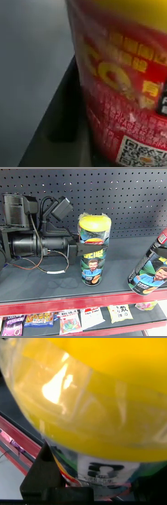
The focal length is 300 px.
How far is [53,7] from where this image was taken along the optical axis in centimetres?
34.9

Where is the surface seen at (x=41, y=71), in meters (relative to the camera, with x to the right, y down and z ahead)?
(-0.041, -0.011, 0.295)

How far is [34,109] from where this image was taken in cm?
27.1

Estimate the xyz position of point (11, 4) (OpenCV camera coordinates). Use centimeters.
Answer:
(-8.3, -9.2, 35.1)

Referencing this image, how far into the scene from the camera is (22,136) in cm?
25.8

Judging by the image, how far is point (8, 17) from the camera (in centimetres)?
33.8

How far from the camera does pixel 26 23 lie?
333mm

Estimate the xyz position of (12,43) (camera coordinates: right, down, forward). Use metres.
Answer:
(-0.073, -0.041, 0.315)

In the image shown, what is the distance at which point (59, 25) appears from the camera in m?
0.332

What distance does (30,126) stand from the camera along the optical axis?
10.34 inches

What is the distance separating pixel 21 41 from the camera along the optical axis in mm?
317

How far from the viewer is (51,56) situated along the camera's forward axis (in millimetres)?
306
